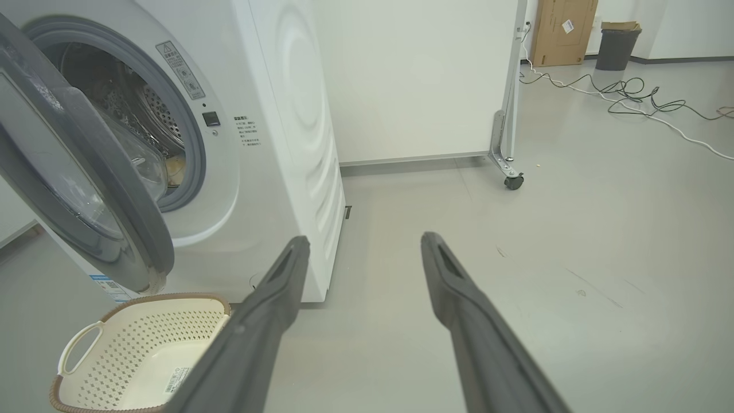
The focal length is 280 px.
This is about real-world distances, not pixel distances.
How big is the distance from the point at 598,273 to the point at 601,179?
512 mm

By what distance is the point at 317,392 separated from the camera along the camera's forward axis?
0.546 meters

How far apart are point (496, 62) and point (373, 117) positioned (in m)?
0.457

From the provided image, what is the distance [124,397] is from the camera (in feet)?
1.840

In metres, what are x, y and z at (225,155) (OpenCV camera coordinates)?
(-0.236, -0.086, 0.476)

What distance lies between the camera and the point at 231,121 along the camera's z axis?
422mm

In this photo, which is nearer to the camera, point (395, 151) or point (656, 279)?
point (656, 279)

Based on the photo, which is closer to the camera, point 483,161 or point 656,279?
point 656,279

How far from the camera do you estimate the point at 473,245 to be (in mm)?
819

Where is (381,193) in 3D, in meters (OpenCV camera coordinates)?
(0.060, -0.050, 1.089)

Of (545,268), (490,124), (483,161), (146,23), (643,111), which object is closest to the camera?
(146,23)

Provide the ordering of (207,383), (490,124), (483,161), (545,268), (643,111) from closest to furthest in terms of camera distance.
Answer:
(207,383)
(545,268)
(490,124)
(483,161)
(643,111)

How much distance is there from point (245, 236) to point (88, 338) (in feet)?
2.011

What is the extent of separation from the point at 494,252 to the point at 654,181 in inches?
29.04

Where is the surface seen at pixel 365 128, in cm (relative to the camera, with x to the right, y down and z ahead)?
(-0.1, -29.9, 108.4)

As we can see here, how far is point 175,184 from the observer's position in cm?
64.6

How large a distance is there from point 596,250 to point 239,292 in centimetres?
92.6

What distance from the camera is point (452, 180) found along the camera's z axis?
3.656 feet

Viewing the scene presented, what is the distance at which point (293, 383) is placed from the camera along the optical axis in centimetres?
56.3

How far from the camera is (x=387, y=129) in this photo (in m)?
1.086

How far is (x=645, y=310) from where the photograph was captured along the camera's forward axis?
59.5cm

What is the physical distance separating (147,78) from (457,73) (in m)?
0.891

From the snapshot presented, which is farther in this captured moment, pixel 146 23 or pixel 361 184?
pixel 361 184
